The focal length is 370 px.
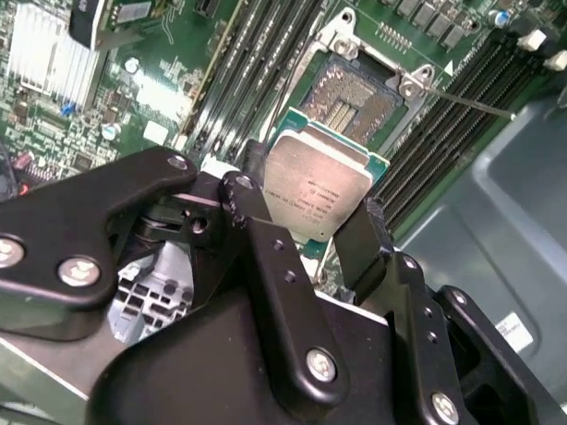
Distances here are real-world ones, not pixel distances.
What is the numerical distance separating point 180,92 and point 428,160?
0.527 ft

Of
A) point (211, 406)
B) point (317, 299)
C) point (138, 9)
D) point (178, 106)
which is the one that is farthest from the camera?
point (178, 106)

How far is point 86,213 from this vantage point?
0.072 m

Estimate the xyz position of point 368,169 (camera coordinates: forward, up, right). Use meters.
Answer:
(0.146, 0.017, 0.034)

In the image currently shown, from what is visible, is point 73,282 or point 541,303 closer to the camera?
point 73,282

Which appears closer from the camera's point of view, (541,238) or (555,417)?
(555,417)

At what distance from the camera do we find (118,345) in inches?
2.50

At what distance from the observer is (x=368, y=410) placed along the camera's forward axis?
6.8 cm

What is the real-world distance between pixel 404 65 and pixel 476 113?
54 mm

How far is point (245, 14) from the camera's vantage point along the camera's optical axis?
192mm

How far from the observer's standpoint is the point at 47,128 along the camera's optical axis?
0.231m

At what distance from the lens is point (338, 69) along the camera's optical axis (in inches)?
8.11

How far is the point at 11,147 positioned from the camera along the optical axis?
0.783 ft

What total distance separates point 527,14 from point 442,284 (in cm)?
15.2

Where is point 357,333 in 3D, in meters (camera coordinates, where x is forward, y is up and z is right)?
(0.085, -0.028, 0.017)

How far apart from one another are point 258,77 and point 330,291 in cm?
17.8

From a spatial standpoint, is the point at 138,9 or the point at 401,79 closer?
the point at 138,9

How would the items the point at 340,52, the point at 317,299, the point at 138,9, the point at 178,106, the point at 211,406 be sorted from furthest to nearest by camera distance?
the point at 178,106
the point at 340,52
the point at 138,9
the point at 317,299
the point at 211,406

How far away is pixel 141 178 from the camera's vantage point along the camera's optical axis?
9.0 cm

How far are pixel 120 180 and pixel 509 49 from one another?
21.1 centimetres

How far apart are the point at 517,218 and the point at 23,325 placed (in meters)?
0.211

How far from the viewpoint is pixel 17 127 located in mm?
231

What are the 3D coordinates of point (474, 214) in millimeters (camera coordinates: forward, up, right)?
(217, -1, 114)
